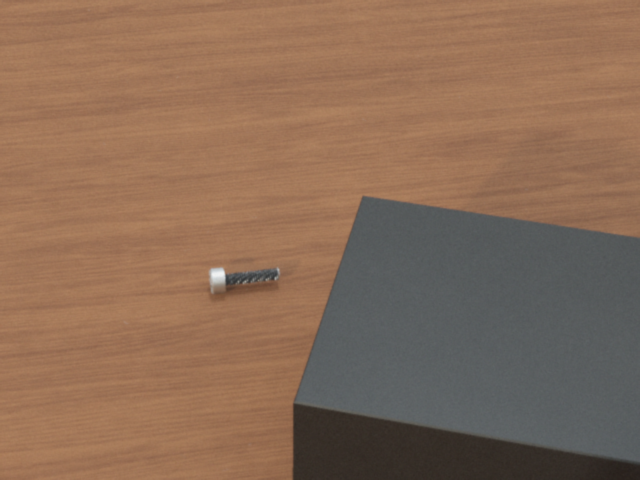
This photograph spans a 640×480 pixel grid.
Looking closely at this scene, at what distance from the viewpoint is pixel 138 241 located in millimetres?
851

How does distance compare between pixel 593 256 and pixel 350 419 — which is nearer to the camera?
pixel 350 419

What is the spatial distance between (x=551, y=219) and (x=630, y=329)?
22.3cm

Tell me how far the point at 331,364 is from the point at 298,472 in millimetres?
55

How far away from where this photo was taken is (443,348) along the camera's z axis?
0.647 m

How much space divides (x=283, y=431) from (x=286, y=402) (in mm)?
21

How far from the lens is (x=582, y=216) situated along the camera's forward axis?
87.8cm

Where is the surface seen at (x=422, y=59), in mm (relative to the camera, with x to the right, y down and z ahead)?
(76, -134, 1019)

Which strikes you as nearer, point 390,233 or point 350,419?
point 350,419

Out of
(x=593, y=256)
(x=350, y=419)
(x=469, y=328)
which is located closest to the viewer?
(x=350, y=419)

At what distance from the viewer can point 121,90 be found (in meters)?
0.980

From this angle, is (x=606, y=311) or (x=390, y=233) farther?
(x=390, y=233)

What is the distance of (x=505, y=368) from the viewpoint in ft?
2.091

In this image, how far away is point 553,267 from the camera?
27.29 inches

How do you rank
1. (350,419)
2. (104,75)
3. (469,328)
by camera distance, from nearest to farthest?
1. (350,419)
2. (469,328)
3. (104,75)

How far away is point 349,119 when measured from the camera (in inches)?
37.69

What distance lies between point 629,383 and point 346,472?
13.7 centimetres

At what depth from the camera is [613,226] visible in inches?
34.28

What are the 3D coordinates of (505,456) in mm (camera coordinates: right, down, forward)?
(82, 96, 610)

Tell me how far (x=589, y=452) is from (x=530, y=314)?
0.089m

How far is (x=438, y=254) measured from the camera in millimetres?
699

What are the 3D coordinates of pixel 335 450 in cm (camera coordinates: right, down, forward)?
(0.7, 9.7, 63.3)

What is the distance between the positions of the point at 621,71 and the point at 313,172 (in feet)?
0.852
